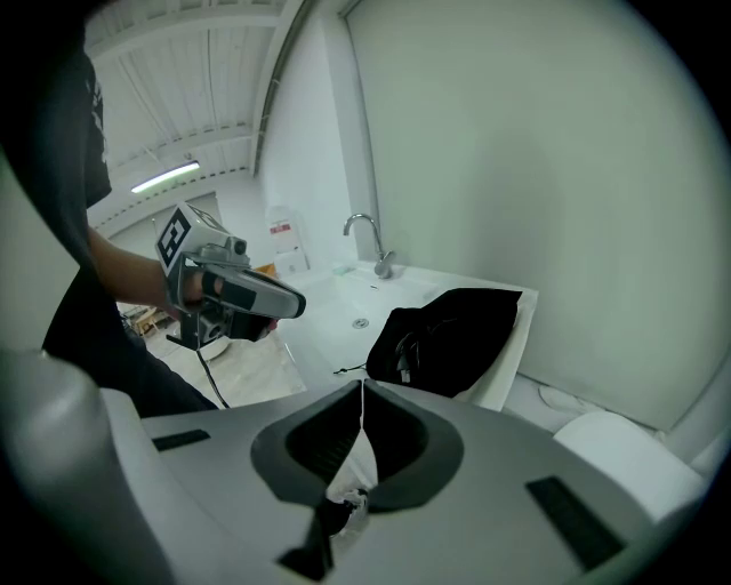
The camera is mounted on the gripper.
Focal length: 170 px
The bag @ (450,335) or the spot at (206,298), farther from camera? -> bag @ (450,335)
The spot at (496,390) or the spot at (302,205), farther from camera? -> spot at (302,205)
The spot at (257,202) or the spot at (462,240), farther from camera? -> spot at (257,202)
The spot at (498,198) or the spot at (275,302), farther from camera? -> spot at (498,198)
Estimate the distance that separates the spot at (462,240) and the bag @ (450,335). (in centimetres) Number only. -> 46
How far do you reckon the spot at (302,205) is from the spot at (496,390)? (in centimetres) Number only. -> 156
